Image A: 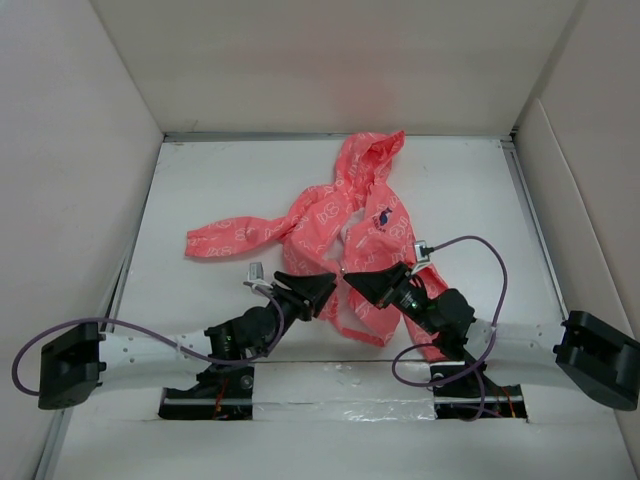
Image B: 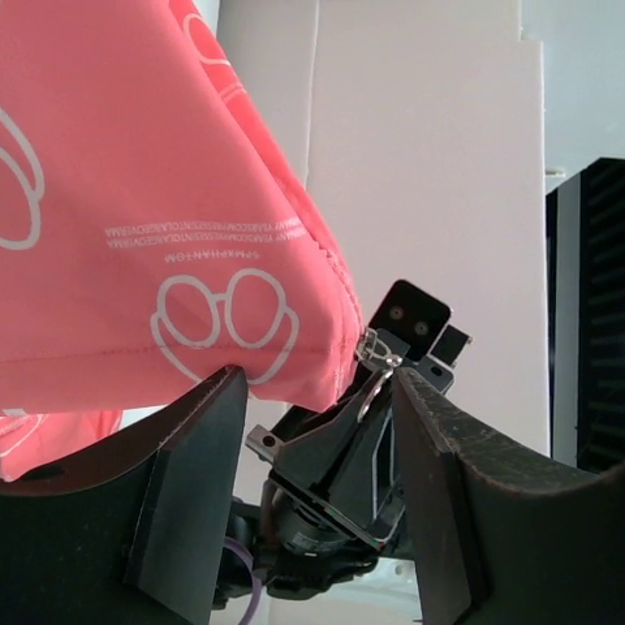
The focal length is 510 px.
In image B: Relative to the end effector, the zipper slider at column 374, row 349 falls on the right.
